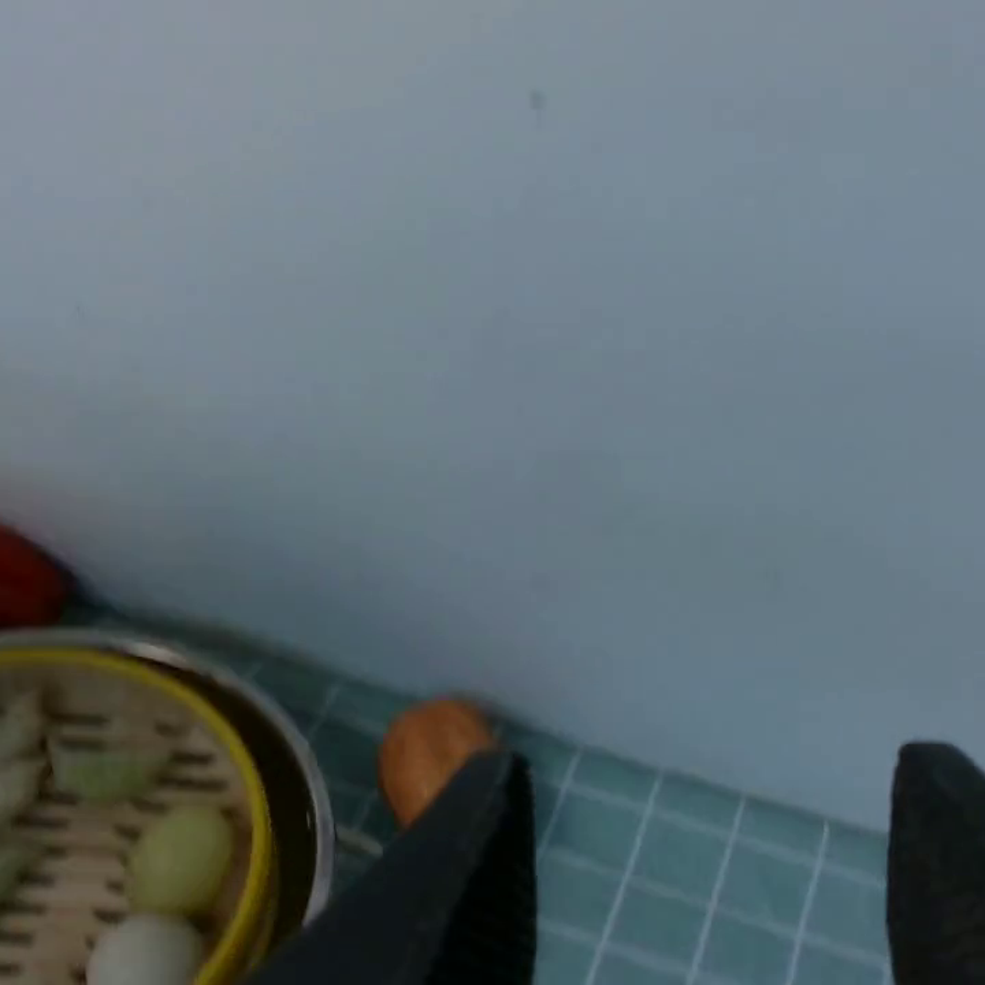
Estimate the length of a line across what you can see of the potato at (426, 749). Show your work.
Physical size: about 6.4 cm
Endpoints: (382, 790), (477, 703)
Size in pixels = sqrt((477 - 382)^2 + (790 - 703)^2) = 129 px
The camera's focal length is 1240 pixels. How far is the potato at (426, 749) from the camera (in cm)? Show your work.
Distance = focal length * physical size / size in pixels = 1240 * 6.4 / 129 = 61.5 cm
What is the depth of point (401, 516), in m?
0.601
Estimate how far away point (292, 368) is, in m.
0.543
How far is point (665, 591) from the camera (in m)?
0.591
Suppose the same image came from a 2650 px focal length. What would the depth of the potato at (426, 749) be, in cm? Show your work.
Distance = focal length * physical size / size in pixels = 2650 * 6.4 / 129 = 131.5 cm
